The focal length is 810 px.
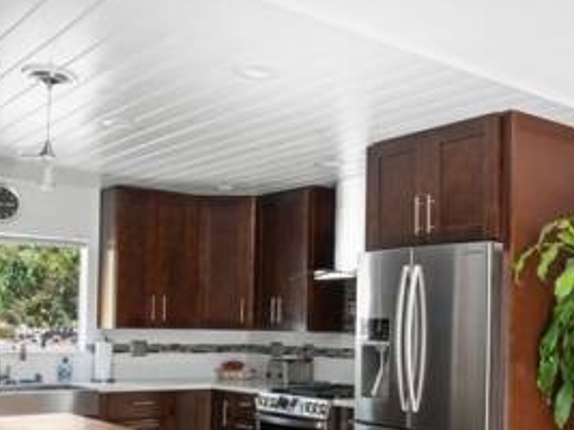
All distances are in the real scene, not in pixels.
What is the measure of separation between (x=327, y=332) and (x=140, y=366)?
156 centimetres

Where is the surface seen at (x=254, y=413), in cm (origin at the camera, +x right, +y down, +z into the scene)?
(-20, 138, 560)

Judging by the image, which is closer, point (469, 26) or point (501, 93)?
point (469, 26)

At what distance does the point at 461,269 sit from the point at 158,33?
156 centimetres

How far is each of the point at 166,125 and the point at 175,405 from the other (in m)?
2.33

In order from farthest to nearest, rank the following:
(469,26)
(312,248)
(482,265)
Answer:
(312,248), (482,265), (469,26)

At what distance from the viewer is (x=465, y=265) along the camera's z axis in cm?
354

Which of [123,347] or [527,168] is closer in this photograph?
[527,168]

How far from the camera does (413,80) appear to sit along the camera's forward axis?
344 centimetres

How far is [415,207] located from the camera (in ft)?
13.0

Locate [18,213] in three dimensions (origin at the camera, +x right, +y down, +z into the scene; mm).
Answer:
(-1880, 31, 6364)

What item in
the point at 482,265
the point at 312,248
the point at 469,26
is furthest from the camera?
the point at 312,248

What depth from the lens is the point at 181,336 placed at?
674 centimetres

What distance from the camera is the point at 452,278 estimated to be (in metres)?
3.59

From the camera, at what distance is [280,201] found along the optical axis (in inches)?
248

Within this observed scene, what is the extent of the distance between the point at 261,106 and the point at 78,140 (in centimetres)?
145

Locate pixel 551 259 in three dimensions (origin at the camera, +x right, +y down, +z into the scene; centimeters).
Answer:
(111, 18, 326)

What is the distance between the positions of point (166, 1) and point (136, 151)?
244 cm

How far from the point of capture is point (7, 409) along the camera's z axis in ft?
18.2

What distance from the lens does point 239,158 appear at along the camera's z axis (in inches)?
205

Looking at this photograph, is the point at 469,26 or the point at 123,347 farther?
the point at 123,347

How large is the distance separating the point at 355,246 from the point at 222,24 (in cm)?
274

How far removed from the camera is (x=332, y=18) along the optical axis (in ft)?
9.46
